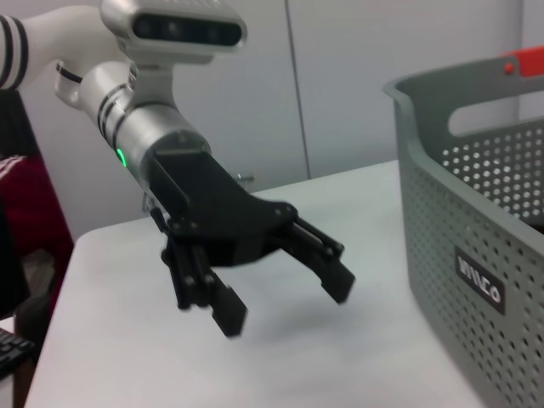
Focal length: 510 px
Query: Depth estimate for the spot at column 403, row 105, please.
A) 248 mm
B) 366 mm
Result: B)
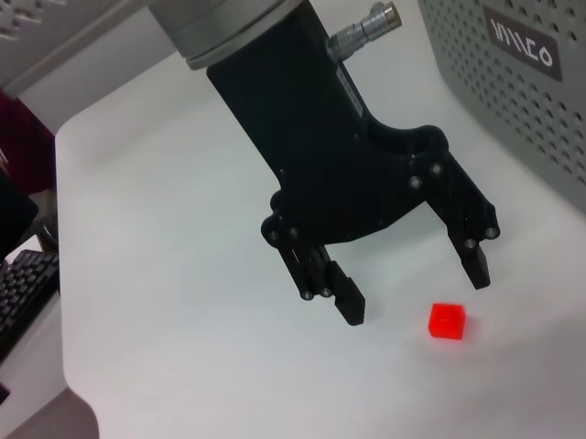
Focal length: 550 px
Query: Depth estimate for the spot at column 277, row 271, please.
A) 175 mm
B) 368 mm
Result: B)
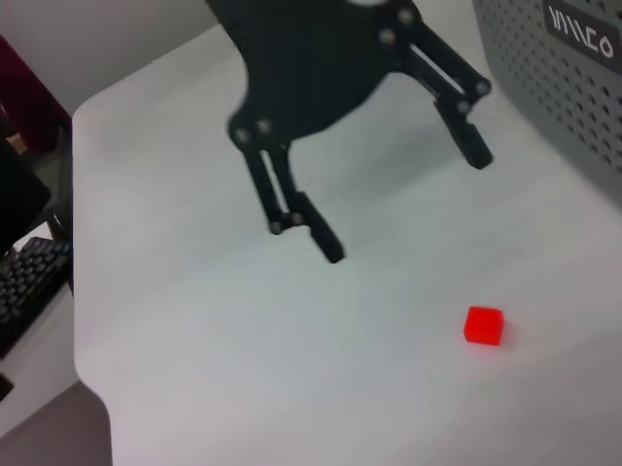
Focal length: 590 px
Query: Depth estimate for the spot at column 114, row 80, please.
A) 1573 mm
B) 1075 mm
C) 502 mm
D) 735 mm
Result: D)
